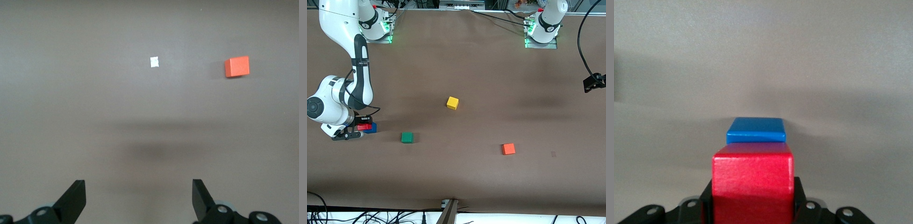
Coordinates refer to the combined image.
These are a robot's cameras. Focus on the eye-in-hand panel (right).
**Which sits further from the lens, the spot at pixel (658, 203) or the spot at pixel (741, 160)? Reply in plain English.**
The spot at pixel (658, 203) is the more distant one.

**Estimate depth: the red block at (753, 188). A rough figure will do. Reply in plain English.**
About 12 centimetres from the camera.

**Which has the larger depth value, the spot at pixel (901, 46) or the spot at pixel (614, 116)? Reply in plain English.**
The spot at pixel (614, 116) sits farther back.

